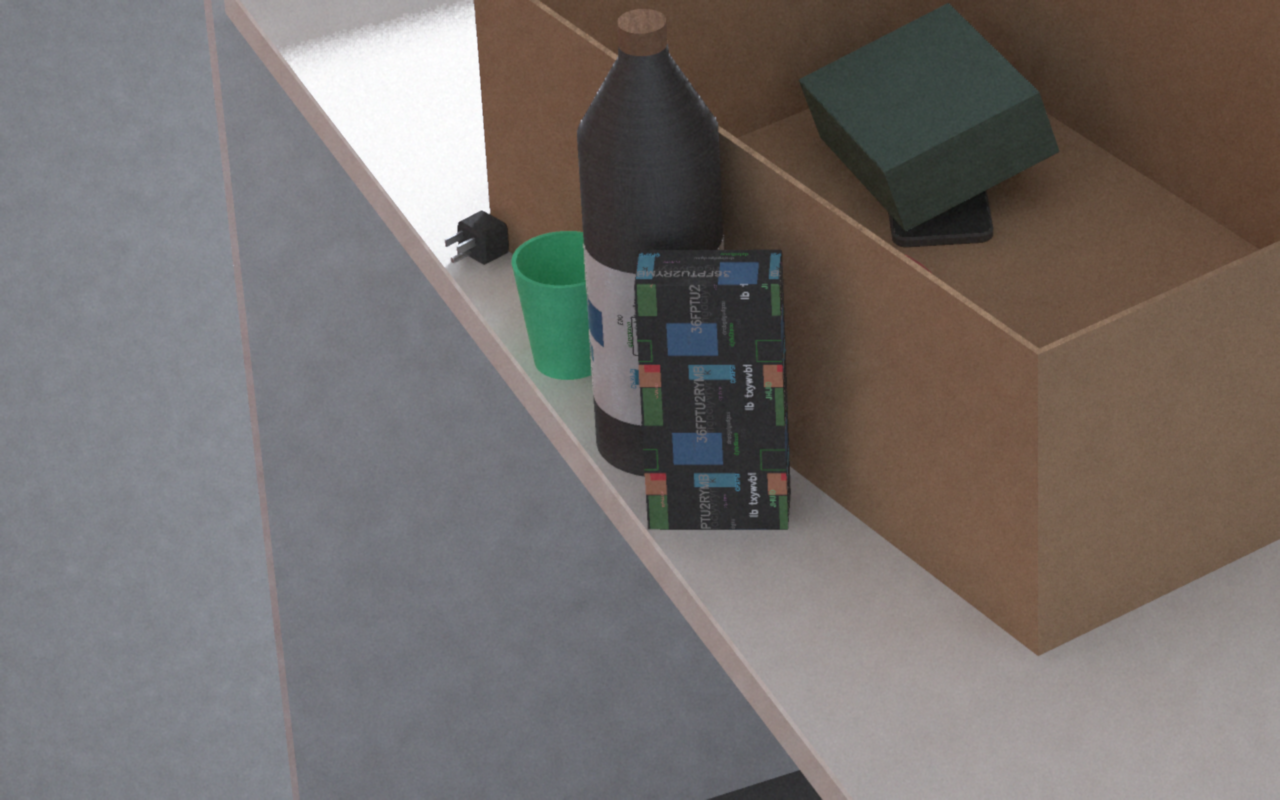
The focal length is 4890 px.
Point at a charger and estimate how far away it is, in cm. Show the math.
Position in the image: (480, 238)
Opposite edges: (457, 250), (506, 225)
Span in the image = √((506 − 457)² + (250 − 225)²) = 55 px
Real span ≈ 3.8 cm
Distance = focal length × real span ÷ span in the image = 4890 × 3.8 ÷ 55 = 337.9 cm
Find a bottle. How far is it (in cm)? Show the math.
Position in the image: (639, 207)
Opposite edges: (584, 245), (722, 239)
Span in the image = √((722 − 584)² + (245 − 239)²) = 138 px
Real span ≈ 8.6 cm
Distance = focal length × real span ÷ span in the image = 4890 × 8.6 ÷ 138 = 304.7 cm
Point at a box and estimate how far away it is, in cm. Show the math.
Position in the image: (929, 116)
Opposite edges: (842, 160), (1016, 70)
Span in the image = √((1016 − 842)² + (160 − 70)²) = 196 px
Real span ≈ 13.9 cm
Distance = focal length × real span ÷ span in the image = 4890 × 13.9 ÷ 196 = 346.8 cm
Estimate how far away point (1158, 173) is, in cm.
337.3
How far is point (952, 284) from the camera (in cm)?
328.7
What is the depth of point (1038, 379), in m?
2.838
